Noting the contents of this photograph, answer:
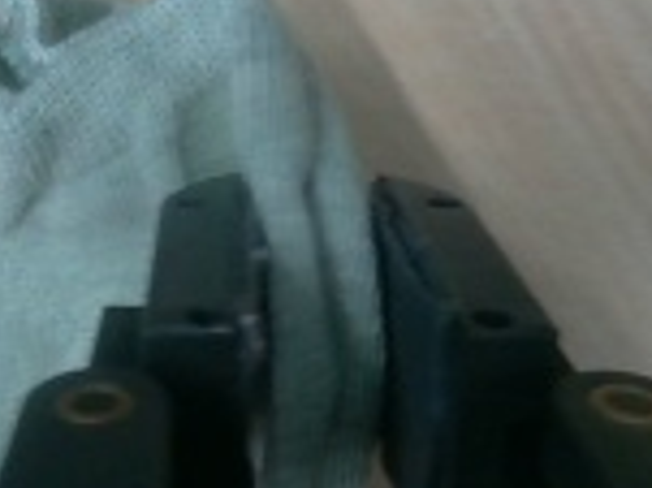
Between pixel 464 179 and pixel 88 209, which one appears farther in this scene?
pixel 464 179

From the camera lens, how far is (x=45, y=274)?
4.26 inches

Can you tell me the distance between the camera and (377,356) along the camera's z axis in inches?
3.74

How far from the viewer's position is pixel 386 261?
0.095 meters

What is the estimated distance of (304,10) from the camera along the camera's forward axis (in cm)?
13.6

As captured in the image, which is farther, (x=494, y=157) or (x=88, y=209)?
(x=494, y=157)

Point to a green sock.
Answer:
(136, 218)

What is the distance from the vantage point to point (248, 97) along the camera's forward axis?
102 millimetres

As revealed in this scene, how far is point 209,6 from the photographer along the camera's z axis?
10.2 centimetres

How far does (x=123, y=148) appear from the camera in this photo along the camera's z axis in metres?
0.109

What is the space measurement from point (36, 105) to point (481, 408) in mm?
61

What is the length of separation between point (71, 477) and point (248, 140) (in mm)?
49

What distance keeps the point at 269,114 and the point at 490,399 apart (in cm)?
4.0

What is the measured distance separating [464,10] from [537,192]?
0.091ft

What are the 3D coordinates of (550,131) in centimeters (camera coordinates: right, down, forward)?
(3.1, -1.6, 13.5)

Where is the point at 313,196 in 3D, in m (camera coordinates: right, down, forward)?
(-0.002, -0.005, 0.102)

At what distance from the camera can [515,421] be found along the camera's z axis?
0.079m
